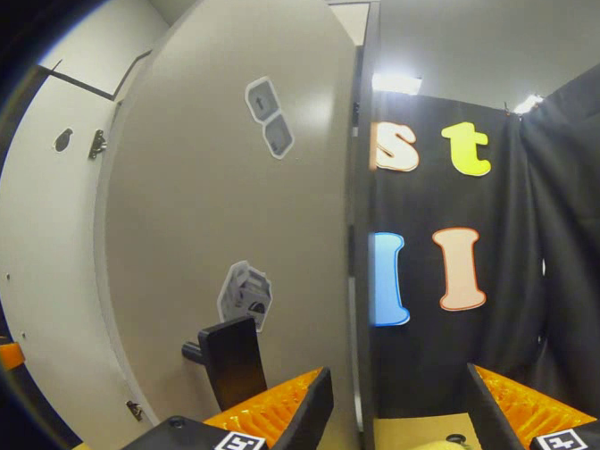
Point (408, 286) sits 82 centimeters from the camera.
In camera coordinates, point (420, 259) has a depth of 84 centimeters.
Between point (577, 138) and point (509, 192), the one that lies farther from the camera is point (509, 192).
The z-distance from the camera to point (405, 148) is 92 centimeters.
Straight-line distance, point (405, 148) to point (420, 259): 45 centimeters.
The estimated depth of point (371, 369) from the camera is 30 centimeters.
Point (564, 400) sits 44 centimeters from the camera.
